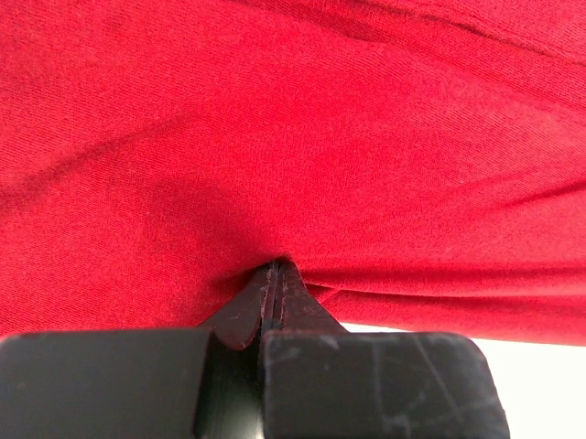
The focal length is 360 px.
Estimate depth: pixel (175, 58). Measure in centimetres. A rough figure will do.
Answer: 10 cm
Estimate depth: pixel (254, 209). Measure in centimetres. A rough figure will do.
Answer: 13 cm
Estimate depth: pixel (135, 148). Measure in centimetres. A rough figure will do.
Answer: 11 cm
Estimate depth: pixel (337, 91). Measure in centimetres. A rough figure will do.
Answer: 11 cm
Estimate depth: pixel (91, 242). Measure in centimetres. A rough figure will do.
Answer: 12 cm
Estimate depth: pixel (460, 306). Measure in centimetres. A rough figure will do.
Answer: 16 cm
